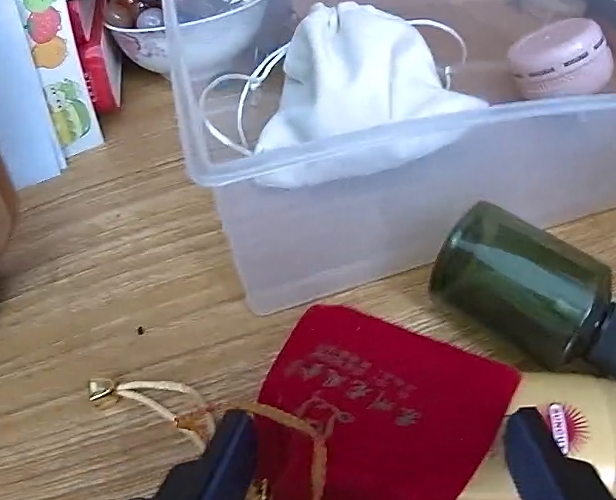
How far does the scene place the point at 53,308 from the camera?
177 millimetres

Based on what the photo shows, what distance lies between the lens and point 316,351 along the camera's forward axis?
0.13 metres

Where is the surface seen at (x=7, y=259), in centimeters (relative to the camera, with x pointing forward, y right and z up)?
(19.7, -14.7, -0.1)

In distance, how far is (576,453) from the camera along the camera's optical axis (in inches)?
4.18

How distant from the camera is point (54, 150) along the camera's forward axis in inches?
8.95

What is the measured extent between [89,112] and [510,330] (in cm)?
22.9

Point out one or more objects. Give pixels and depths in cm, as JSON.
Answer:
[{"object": "bin", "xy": [460, 185], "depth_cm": 14.8}, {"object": "red pouch", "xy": [383, 416], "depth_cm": 11.4}]

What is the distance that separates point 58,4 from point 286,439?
216 mm

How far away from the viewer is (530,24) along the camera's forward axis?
280 mm

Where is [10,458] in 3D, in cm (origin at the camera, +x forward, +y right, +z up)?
(13.7, -11.3, -7.1)

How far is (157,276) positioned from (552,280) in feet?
0.48

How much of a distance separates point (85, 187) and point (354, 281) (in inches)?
5.86

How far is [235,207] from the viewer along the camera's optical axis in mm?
124

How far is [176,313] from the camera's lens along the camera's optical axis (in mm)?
174

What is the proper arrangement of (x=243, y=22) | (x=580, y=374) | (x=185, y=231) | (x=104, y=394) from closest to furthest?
(x=580, y=374) → (x=104, y=394) → (x=185, y=231) → (x=243, y=22)

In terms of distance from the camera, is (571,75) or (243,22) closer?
(571,75)

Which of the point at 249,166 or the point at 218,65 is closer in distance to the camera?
the point at 249,166

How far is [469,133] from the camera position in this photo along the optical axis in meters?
0.13
